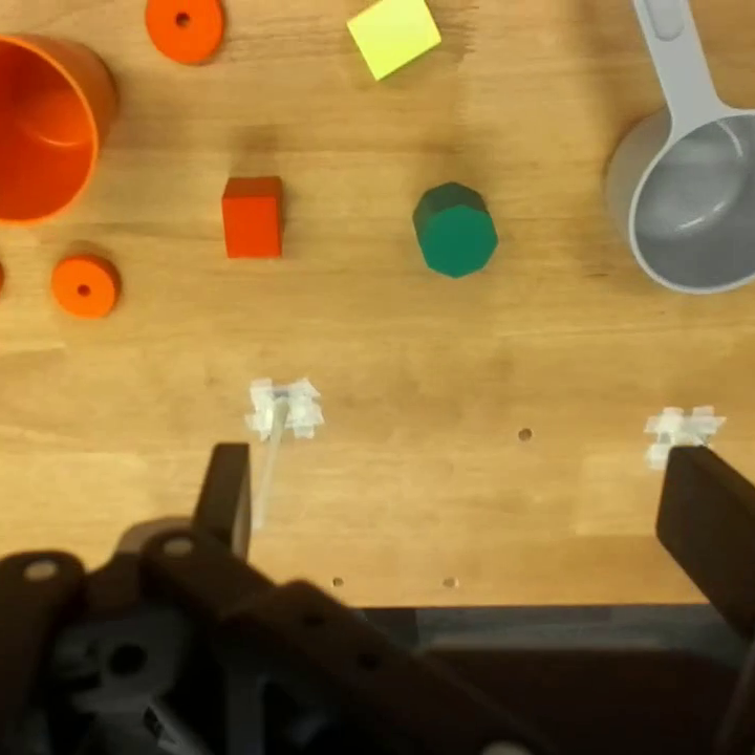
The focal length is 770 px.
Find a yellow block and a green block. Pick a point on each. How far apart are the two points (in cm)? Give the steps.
Yellow block: at (393, 37), depth ≈ 34.7 cm
Green block: at (458, 232), depth ≈ 38.1 cm
Gap in the image plane ≈ 8.9 cm
Depth gap = 38.1 - 34.7 = 3.4 cm
Straight-line distance = sqrt(gap in the image plane^2 + depth gap^2) = sqrt(8.9^2 + 3.4^2) = 9.5 cm
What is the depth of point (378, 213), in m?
0.42
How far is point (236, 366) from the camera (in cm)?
46.6
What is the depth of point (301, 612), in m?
0.09
